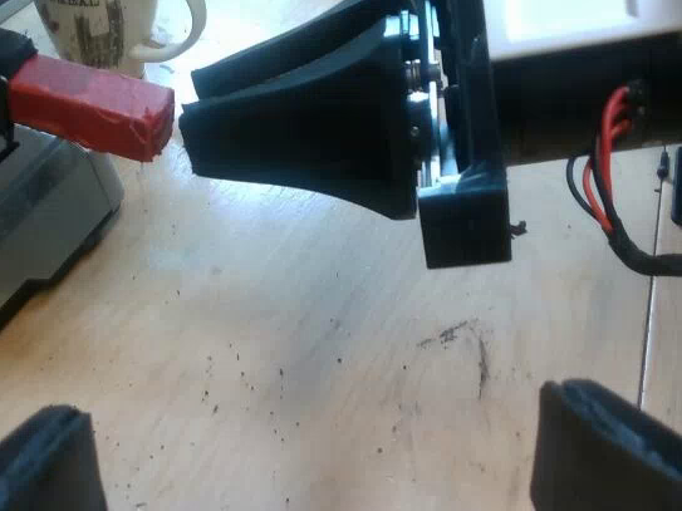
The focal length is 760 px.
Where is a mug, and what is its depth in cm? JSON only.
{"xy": [97, 3], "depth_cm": 42.8}
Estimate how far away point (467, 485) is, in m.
0.31
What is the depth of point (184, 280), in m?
0.38
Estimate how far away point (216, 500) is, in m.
0.30
